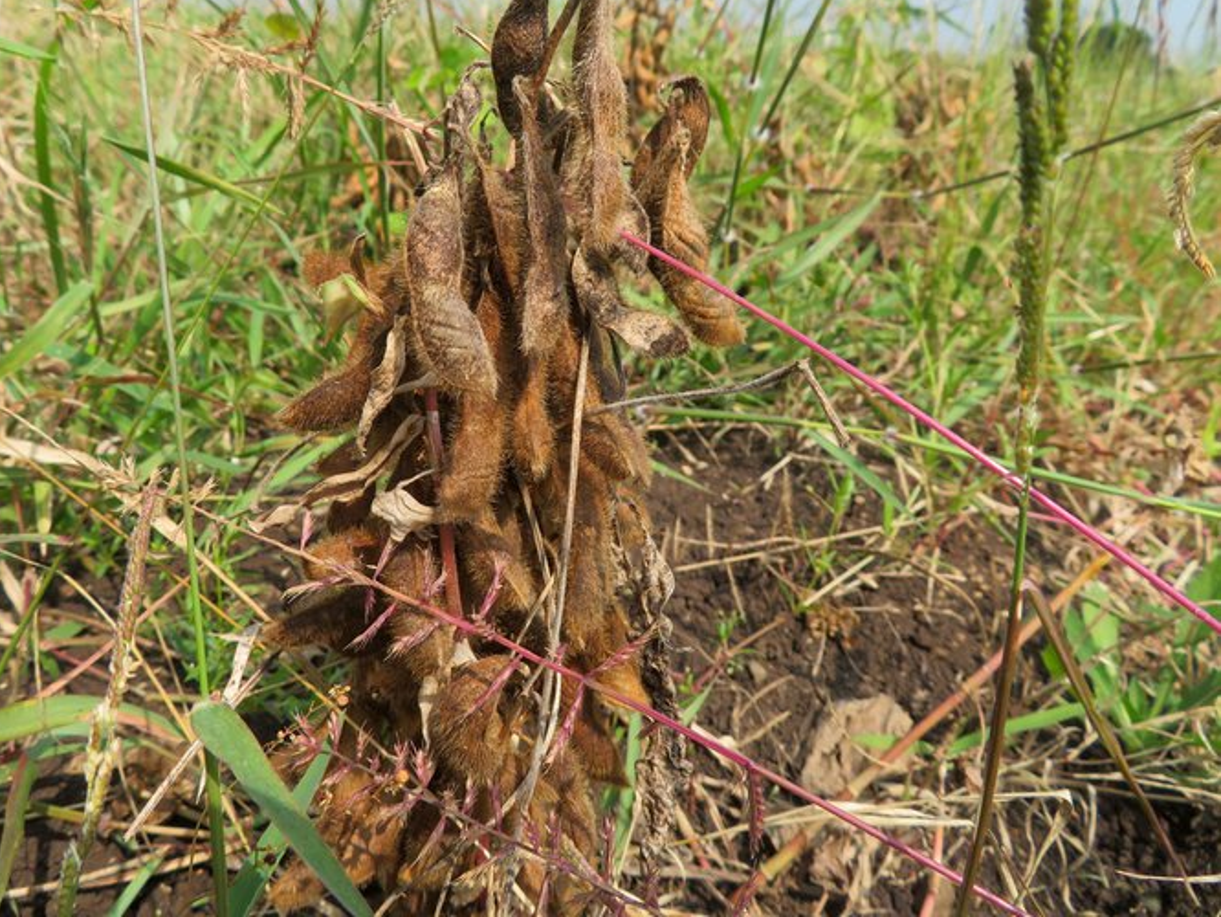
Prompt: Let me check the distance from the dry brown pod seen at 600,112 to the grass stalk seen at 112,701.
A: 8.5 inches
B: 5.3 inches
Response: B: 5.3 inches

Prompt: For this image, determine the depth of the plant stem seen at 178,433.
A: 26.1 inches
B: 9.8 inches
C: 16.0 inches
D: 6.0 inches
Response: B: 9.8 inches

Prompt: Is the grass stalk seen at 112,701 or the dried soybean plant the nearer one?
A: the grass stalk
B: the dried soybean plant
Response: A: the grass stalk

